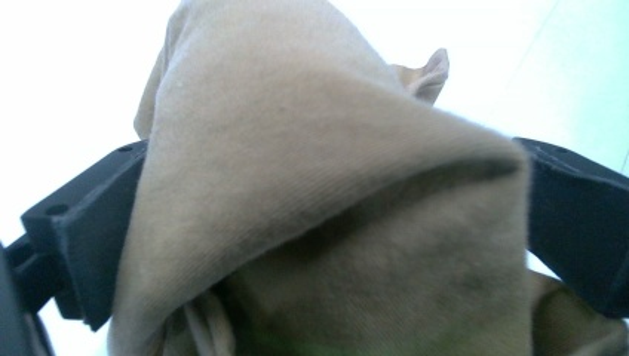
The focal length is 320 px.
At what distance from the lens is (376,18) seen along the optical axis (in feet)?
0.664

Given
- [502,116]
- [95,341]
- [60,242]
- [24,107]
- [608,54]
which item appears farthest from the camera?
[608,54]

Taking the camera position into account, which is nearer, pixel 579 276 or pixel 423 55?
pixel 579 276

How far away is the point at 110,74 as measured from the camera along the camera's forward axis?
15.2cm

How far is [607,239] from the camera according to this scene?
0.066m

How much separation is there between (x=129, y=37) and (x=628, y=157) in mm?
314

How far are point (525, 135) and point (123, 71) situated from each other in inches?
9.05

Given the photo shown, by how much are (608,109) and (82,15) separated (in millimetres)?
331

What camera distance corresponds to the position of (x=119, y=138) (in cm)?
14.4

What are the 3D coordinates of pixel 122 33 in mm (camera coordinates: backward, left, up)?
(-160, 97, 73)

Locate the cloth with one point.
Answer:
(327,169)

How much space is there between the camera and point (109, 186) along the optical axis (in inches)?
2.55

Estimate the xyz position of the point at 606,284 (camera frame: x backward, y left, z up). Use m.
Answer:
(-0.068, -0.062, -0.022)

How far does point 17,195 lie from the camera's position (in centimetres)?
12.8

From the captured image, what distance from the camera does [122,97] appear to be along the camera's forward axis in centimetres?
15.0

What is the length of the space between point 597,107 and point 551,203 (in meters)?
0.212

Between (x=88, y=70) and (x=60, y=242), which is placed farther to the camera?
(x=88, y=70)

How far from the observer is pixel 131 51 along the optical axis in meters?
0.159
